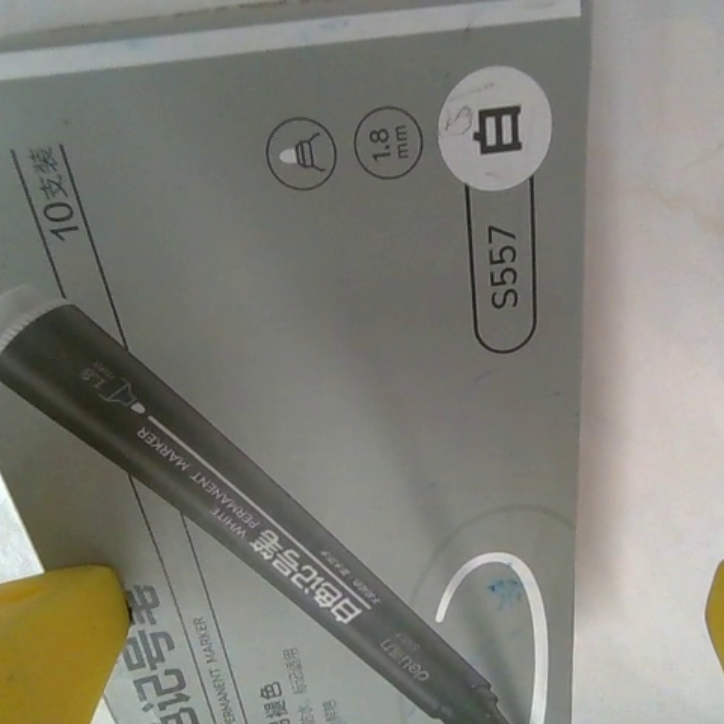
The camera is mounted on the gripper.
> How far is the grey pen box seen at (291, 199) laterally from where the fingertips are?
1.4cm to the left
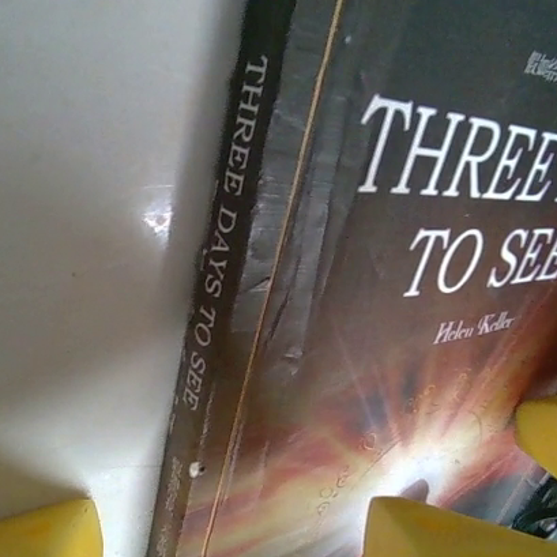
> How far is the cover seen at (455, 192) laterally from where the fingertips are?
3.8cm to the right
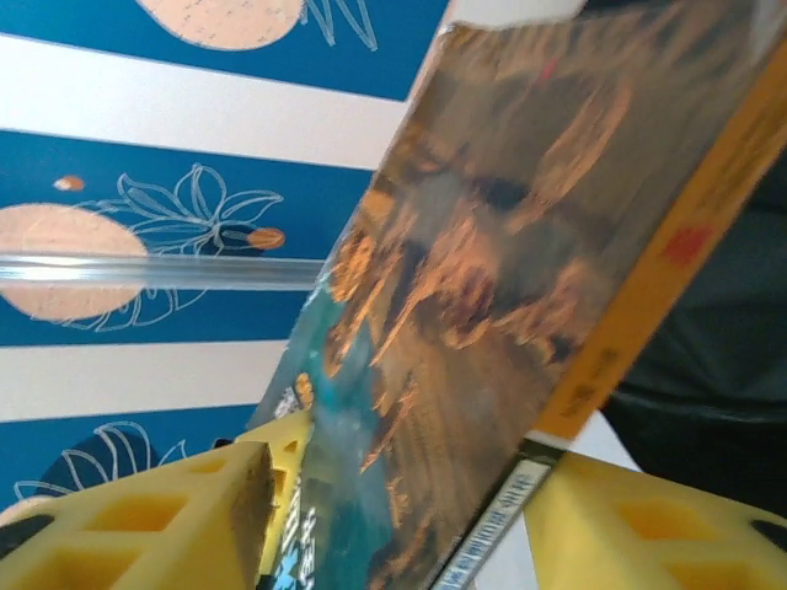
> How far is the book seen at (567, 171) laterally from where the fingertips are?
3.0cm to the right
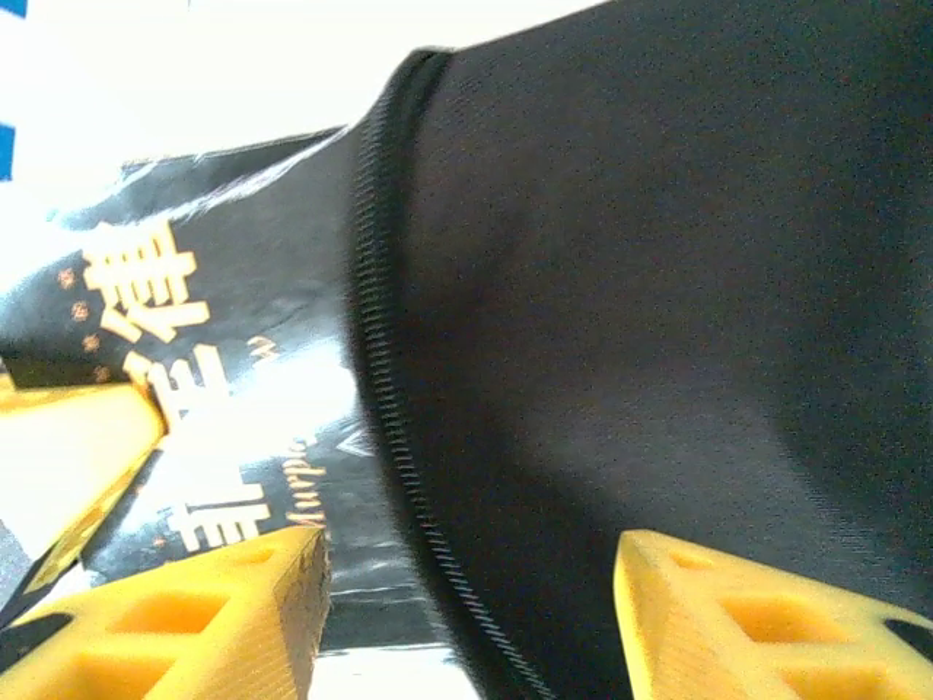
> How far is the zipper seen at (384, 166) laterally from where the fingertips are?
1.8cm to the left
